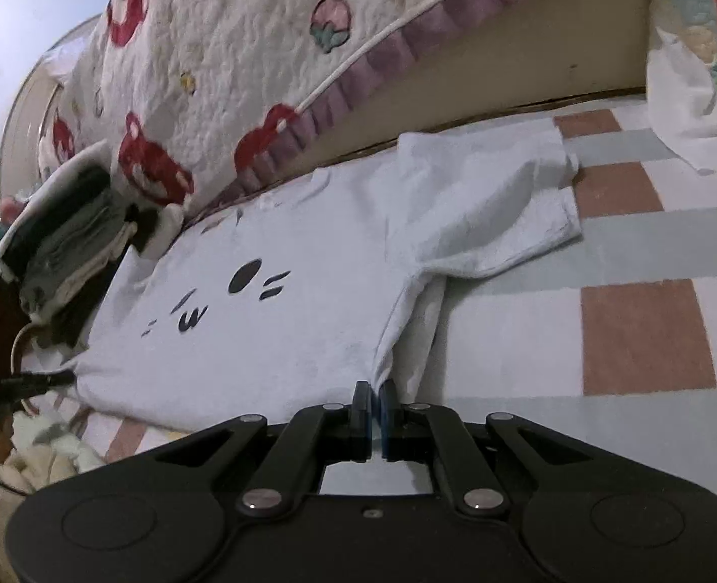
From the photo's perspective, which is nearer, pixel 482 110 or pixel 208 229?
pixel 482 110

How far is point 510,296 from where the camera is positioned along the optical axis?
203mm

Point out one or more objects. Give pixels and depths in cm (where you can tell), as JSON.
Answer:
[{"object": "floral cloth", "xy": [716, 57]}, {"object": "checked sheet", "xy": [647, 338], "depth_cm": 13.9}]

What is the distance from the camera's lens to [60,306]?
1.753 feet

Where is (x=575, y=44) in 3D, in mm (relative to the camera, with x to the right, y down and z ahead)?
(239, -281, 298)

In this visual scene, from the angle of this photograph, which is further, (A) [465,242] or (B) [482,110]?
(B) [482,110]

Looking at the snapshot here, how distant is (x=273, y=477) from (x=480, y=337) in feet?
0.510

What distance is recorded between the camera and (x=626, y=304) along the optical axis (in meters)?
0.157

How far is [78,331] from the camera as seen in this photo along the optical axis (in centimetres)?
55.4

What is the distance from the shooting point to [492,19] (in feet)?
1.028

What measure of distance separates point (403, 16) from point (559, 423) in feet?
1.434

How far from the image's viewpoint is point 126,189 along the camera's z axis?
69.2 centimetres

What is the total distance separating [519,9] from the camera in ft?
0.955

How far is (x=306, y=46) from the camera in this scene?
16.94 inches

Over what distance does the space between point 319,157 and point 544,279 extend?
17.70 inches

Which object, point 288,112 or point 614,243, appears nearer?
point 614,243

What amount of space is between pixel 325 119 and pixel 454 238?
385 millimetres

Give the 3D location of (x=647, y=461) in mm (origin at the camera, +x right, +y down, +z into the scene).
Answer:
(114, 66, 103)
